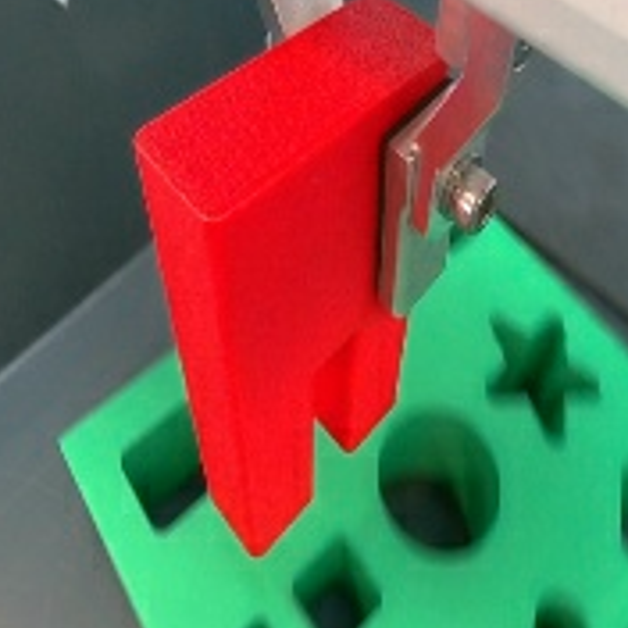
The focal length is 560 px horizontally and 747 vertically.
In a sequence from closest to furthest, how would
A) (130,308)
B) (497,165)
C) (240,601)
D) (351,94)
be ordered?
(351,94) → (240,601) → (130,308) → (497,165)

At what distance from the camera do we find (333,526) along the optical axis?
0.723 feet

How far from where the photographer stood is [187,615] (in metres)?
0.203

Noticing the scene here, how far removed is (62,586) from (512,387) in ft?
0.768

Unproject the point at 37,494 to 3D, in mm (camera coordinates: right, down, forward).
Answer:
(-135, 66, 275)

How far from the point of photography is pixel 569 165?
348 mm

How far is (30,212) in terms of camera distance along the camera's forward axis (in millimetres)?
296

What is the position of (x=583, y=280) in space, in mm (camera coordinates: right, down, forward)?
(171, -16, 345)

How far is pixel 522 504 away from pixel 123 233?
0.816 ft

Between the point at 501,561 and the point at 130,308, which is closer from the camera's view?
the point at 501,561

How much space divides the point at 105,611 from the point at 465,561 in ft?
0.525

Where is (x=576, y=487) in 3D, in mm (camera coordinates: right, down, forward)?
(112, 56, 231)

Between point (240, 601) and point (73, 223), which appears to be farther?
point (73, 223)

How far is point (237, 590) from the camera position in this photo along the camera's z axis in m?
0.208

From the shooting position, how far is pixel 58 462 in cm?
28.4

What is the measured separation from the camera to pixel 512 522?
223 mm

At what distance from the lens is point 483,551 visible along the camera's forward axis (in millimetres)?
217

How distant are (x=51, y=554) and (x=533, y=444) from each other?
0.225m

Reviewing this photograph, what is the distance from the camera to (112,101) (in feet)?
1.026

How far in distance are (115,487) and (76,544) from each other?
0.058m

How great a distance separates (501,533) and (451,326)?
3.15 inches

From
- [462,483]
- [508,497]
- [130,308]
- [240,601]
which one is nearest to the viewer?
[240,601]

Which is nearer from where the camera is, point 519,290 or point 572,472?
point 572,472
